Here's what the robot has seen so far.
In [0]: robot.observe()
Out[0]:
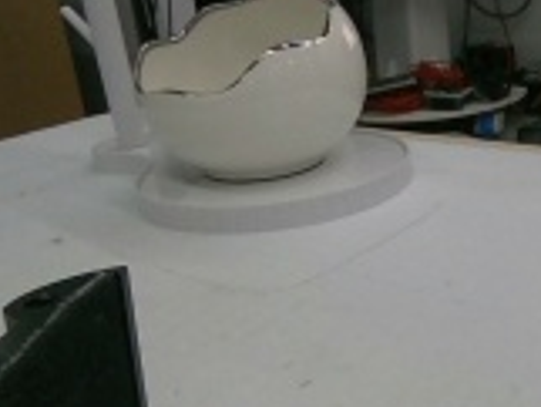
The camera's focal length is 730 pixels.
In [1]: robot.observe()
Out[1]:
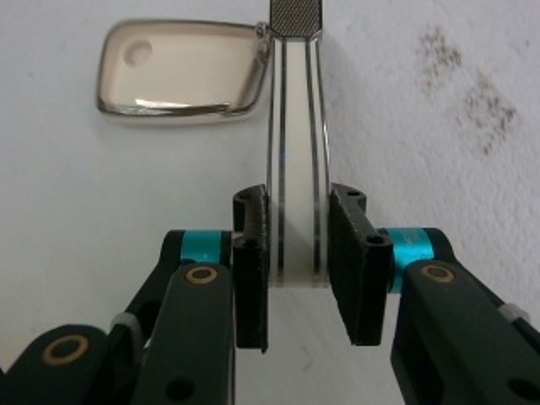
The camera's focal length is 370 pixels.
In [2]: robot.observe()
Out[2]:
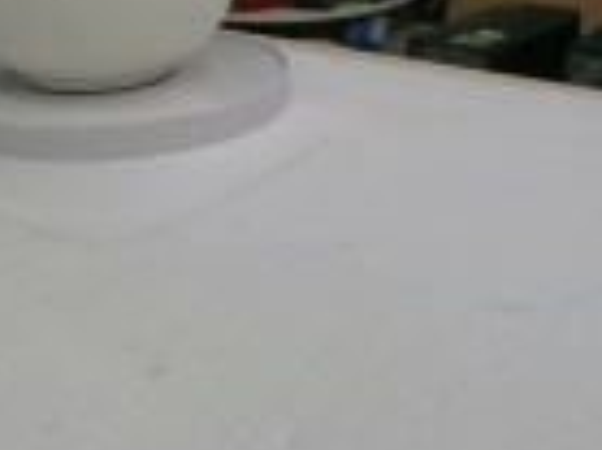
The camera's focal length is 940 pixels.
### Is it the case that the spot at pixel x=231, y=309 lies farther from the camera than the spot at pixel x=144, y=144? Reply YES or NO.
NO

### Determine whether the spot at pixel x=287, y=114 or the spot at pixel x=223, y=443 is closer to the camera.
spot at pixel x=223, y=443

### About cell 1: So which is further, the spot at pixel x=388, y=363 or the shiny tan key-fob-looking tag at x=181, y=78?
shiny tan key-fob-looking tag at x=181, y=78

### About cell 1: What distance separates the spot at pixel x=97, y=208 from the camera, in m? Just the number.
0.148

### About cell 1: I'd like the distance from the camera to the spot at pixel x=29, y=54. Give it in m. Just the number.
0.164

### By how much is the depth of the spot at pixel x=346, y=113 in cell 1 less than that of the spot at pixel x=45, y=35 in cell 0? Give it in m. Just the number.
1.450

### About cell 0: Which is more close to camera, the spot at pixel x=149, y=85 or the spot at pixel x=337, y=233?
spot at pixel x=337, y=233

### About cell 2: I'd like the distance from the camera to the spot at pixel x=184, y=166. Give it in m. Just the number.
0.364

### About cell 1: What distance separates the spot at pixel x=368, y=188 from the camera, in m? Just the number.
0.138

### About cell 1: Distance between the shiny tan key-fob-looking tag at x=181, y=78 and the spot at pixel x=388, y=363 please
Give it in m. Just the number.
0.136

